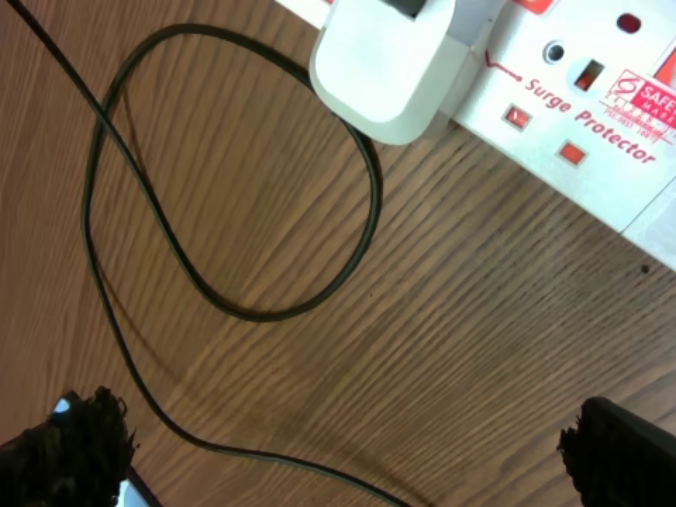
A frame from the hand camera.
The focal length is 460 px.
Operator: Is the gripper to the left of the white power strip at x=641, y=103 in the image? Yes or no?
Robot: yes
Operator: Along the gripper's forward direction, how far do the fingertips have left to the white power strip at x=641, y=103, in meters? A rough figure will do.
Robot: 0.07 meters
